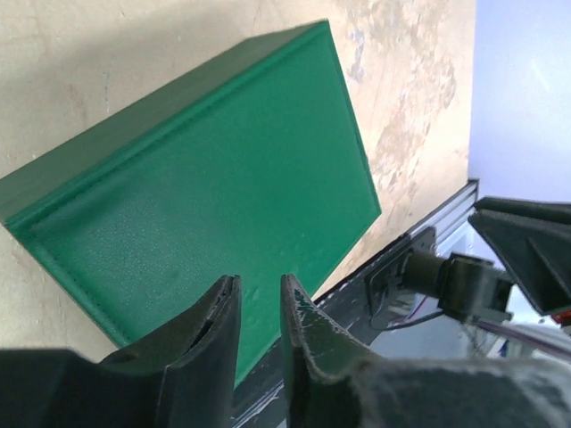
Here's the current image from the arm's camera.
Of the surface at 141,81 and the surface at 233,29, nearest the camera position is the surface at 141,81.
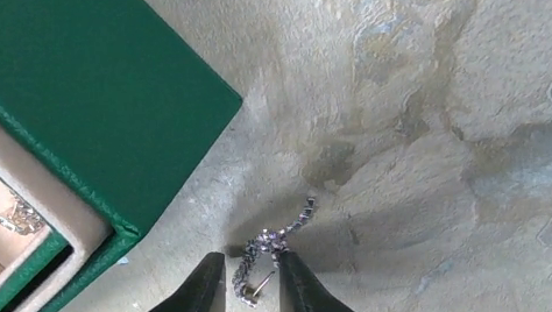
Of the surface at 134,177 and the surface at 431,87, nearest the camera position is the surface at 134,177.
